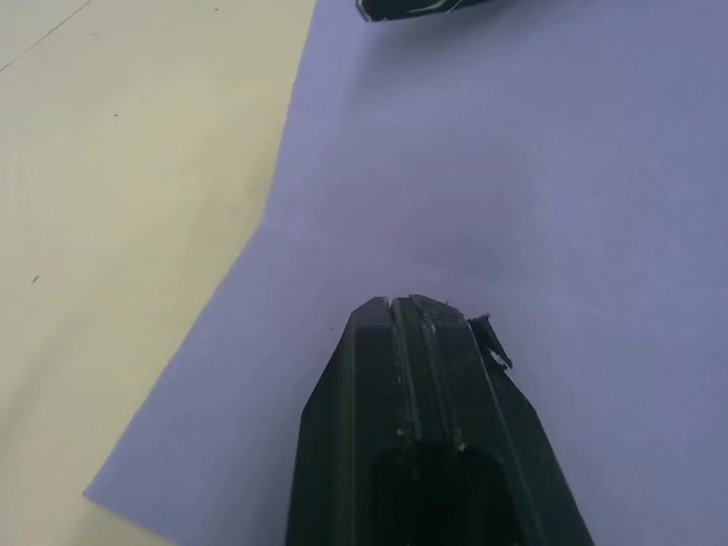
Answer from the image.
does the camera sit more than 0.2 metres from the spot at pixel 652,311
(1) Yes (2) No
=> 2
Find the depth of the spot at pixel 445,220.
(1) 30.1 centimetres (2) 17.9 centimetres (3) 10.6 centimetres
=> 3
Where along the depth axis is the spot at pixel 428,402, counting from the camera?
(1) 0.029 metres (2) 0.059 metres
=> 2
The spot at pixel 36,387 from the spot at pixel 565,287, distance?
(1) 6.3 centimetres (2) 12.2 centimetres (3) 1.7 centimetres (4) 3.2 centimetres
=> 2
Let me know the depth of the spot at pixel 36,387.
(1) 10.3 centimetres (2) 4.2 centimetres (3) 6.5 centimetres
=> 1
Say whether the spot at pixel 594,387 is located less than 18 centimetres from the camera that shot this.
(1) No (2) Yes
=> 2
